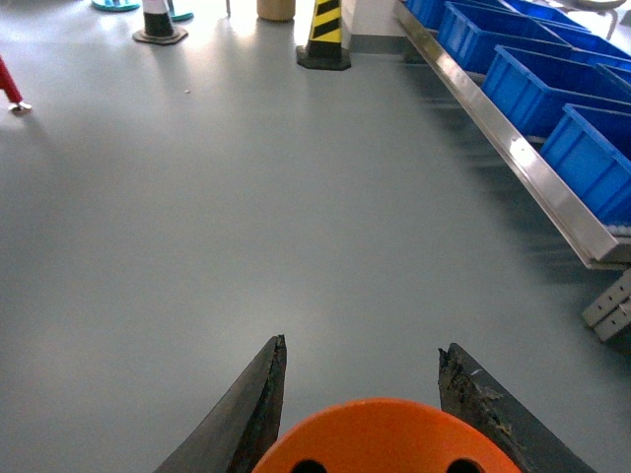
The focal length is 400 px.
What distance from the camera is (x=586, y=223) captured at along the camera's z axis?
1.092m

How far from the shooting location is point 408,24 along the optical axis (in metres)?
2.159

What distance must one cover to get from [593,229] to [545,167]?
10.06 inches

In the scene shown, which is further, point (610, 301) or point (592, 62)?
point (592, 62)

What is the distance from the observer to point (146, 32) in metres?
2.477

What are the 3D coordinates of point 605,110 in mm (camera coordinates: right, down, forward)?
(901, -427, 1234)

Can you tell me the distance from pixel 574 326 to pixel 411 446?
149.5cm

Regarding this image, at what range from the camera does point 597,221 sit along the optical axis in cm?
105.9

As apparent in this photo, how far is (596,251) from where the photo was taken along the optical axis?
105.9 centimetres

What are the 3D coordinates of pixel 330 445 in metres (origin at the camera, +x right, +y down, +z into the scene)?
(0.002, 0.032, 0.063)

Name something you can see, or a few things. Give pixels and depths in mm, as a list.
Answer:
- steel shelf (523, 163): 1315 mm
- orange cap (381, 438): 65 mm

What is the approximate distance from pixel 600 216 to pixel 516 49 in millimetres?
832

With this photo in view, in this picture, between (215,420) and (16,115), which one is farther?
(16,115)

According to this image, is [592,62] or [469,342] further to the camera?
[592,62]

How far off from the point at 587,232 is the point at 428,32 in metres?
1.370

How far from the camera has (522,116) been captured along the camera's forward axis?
4.508 feet

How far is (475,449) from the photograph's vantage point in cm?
6.3

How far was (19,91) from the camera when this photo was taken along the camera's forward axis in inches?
76.53
